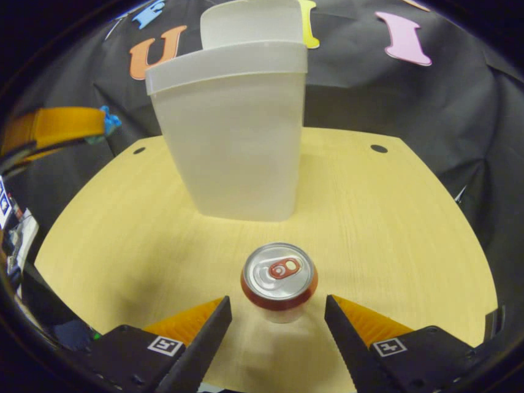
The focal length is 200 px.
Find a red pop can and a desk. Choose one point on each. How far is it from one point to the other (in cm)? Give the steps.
Red pop can: pixel (279, 281), depth: about 13.5 cm
Desk: pixel (389, 233), depth: about 28.9 cm
Offset in the image plane: about 18.4 cm
Depth offset = 28.9 - 13.5 = 15.4 cm
Straight-line distance = sqrt(offset in the image plane^2 + depth offset^2) = sqrt(18.4^2 + 15.4^2) = 24.0 cm
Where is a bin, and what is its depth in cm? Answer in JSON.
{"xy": [229, 129], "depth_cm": 19.4}
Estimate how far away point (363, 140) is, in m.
0.545
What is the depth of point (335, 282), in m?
0.237
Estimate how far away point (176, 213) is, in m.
0.331
